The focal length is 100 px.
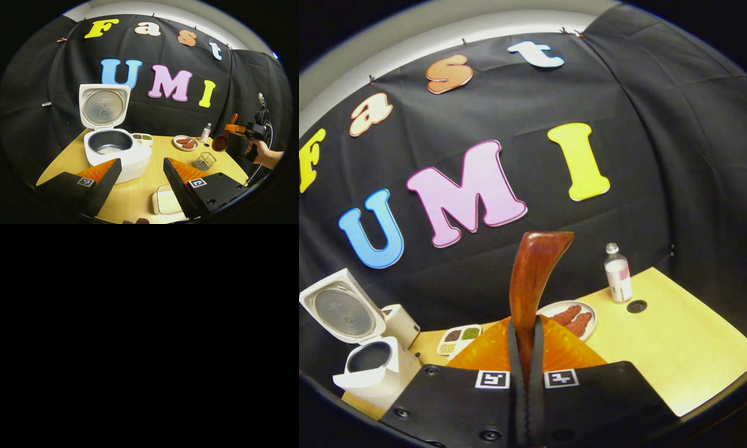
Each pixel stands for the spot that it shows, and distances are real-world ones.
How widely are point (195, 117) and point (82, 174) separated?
97.3 centimetres

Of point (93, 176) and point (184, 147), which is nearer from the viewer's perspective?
point (93, 176)

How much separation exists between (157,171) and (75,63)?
1.059 m

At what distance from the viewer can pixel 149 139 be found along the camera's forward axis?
70.4 cm

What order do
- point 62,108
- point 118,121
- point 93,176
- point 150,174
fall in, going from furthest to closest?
point 62,108 → point 118,121 → point 150,174 → point 93,176

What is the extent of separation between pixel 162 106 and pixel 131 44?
2.096ft

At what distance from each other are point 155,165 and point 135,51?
894 millimetres

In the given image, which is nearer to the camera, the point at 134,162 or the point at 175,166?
the point at 175,166

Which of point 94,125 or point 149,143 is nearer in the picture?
point 94,125

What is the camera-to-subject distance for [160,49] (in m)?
0.663

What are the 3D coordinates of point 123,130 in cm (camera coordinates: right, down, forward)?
(-14.1, 11.3, 52.3)

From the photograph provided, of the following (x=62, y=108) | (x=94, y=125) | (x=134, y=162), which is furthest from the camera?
(x=62, y=108)

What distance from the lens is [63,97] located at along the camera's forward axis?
0.626 m

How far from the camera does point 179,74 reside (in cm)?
74.9

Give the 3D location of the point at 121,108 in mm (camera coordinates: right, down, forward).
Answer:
(-145, -21, 492)

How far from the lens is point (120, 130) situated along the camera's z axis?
0.517m

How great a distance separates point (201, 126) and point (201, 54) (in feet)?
2.765

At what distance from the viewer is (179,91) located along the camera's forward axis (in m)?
0.794

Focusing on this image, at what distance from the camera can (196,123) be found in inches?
35.96

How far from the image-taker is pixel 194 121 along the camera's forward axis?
0.903 meters

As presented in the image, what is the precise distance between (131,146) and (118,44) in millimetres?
835

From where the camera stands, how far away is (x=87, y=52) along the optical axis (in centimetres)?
57.1

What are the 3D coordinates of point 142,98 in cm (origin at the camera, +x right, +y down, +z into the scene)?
(-5.4, -12.0, 76.9)
